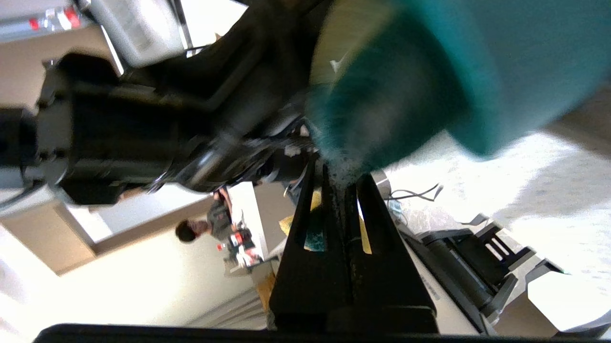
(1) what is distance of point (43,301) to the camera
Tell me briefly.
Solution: That's 2.67m.
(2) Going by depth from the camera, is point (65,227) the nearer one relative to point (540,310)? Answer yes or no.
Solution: no
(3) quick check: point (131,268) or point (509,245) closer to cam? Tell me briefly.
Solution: Point (509,245), I think.
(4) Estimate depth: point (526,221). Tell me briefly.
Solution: Roughly 0.24m from the viewpoint.
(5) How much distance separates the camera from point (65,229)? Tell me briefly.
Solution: I'd say 2.68m.
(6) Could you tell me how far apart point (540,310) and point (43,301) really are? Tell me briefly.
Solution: My estimate is 3.53m.
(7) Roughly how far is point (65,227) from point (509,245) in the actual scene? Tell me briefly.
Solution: It's about 3.23m.
